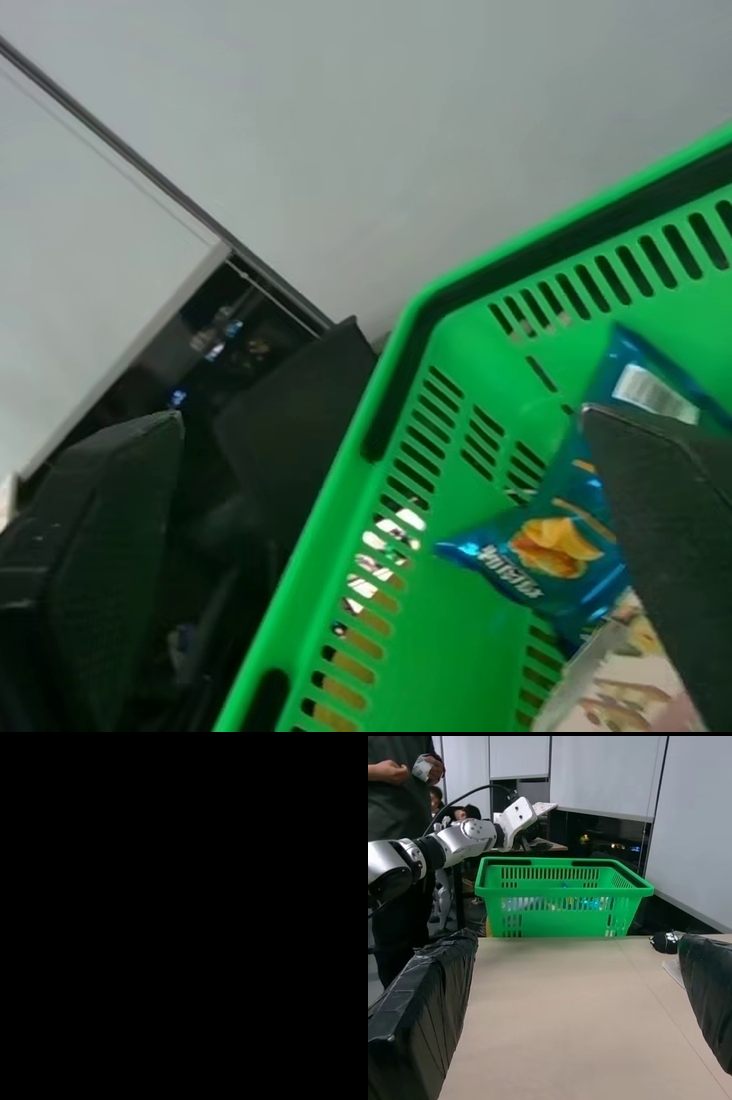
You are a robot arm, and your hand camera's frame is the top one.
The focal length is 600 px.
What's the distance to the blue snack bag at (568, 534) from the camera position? 30.0 centimeters
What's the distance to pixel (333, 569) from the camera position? 29.2 centimeters
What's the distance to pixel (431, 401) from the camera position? 36.8 centimeters
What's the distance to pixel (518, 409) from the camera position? 40.1 centimeters
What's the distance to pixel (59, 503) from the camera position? 6.8 centimeters
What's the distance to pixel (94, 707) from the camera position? 6.5 centimeters
